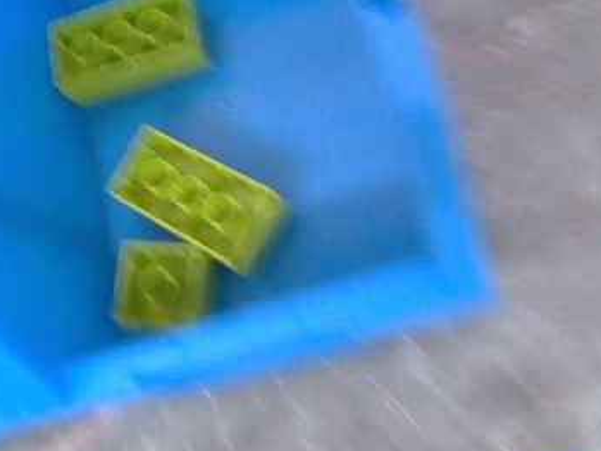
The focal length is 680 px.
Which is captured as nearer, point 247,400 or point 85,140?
point 247,400

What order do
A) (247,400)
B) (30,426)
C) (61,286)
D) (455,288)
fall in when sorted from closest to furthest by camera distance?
(455,288), (61,286), (247,400), (30,426)

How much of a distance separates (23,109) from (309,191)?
0.115m

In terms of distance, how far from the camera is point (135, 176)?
0.266 meters

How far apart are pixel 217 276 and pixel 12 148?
3.66 inches

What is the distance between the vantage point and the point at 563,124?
0.255m

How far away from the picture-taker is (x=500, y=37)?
268 mm

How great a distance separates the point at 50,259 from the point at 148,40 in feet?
0.344

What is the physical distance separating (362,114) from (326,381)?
0.342 ft

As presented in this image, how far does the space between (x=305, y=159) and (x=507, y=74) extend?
81 millimetres

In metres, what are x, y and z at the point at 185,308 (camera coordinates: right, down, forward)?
(-0.044, 0.032, 0.253)

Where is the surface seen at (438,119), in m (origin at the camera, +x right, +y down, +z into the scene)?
(0.030, -0.024, 0.156)

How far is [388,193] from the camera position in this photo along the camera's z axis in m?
0.261

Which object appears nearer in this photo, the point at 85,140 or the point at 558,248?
the point at 558,248

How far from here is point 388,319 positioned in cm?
20.0

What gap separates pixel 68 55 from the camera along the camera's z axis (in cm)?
28.6

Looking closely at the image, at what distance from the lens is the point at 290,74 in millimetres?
283

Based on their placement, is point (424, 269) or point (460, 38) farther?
point (460, 38)

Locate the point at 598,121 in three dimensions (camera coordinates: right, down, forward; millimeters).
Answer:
(104, -37, 252)

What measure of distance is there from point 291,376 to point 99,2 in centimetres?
19.9

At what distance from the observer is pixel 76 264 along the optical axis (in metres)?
0.250

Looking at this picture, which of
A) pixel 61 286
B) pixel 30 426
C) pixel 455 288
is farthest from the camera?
pixel 30 426

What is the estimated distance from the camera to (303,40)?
28.5 centimetres
